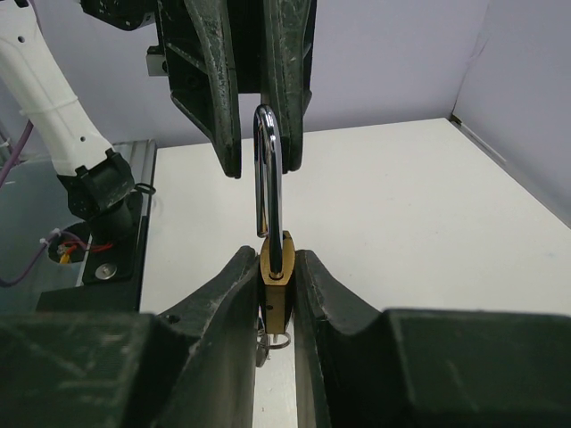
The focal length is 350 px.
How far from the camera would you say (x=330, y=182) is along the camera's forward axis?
679 millimetres

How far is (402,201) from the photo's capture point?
63.8cm

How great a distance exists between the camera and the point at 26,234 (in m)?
0.575

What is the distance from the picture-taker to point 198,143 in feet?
2.689

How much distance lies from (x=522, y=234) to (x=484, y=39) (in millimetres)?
454

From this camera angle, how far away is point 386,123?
0.852 meters

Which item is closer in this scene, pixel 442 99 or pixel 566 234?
pixel 566 234

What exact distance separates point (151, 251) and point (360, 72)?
1.913ft

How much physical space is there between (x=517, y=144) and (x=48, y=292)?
34.78 inches

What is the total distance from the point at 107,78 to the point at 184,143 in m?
0.201

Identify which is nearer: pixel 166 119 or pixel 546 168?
pixel 546 168

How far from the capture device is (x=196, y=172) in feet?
2.319

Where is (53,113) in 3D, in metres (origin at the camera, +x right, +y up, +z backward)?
(-0.272, 0.116, -0.412)

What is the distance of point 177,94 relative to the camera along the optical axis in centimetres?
15.6

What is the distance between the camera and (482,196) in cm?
64.7

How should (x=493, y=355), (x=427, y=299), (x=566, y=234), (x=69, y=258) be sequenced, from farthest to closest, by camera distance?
(x=566, y=234) → (x=69, y=258) → (x=427, y=299) → (x=493, y=355)

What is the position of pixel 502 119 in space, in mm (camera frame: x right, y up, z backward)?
(471, 198, -744)

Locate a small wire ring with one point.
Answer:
(278, 341)

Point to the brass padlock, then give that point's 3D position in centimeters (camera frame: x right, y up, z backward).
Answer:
(277, 268), at (-0.2, -2.0, -12.1)
